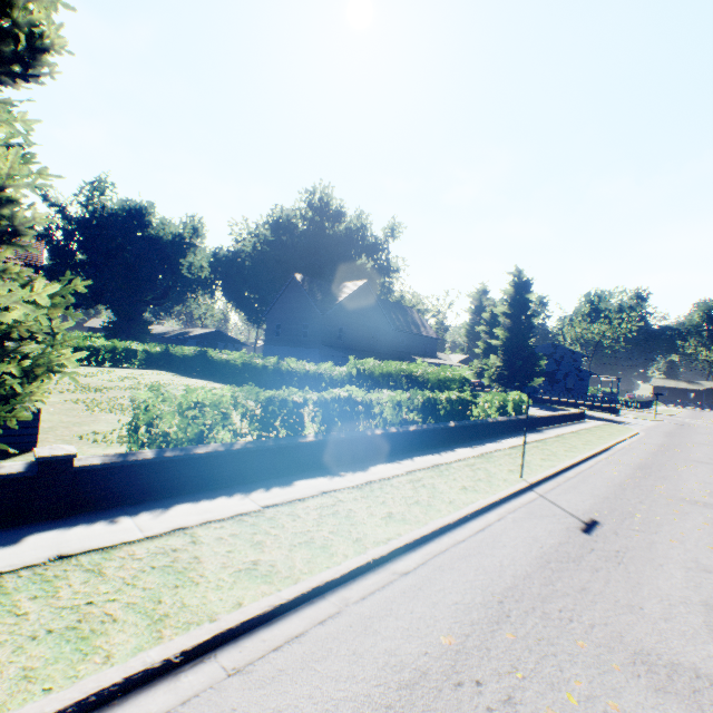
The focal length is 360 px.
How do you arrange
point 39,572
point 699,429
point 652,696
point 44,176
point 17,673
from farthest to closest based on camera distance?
1. point 699,429
2. point 44,176
3. point 39,572
4. point 652,696
5. point 17,673

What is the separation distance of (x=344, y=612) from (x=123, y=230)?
7048cm

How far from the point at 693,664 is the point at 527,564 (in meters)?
1.87

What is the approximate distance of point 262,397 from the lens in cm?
817

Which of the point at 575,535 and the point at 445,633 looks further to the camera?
the point at 575,535

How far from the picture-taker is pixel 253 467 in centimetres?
730

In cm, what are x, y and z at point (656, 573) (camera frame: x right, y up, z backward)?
(450, -325, -534)

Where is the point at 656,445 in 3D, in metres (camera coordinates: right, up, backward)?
(15.45, -4.56, -18.34)

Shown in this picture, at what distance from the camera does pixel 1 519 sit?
4715mm

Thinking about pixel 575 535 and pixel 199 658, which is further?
pixel 575 535

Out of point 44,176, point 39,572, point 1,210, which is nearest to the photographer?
point 39,572

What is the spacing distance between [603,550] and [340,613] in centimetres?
475

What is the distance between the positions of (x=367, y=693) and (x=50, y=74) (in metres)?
9.55

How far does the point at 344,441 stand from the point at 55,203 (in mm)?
70775

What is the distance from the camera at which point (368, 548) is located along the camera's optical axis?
16.4ft

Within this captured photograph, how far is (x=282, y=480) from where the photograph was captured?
7.37 m

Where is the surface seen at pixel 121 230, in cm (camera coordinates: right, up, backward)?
(-3824, 2062, -5812)

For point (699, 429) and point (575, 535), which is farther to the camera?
point (699, 429)

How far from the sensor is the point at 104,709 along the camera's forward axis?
2.61m

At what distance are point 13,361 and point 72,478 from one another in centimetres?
185

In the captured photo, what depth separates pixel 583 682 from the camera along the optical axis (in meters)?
3.25

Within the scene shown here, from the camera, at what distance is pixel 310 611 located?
3.83 m

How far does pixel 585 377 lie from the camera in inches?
2274
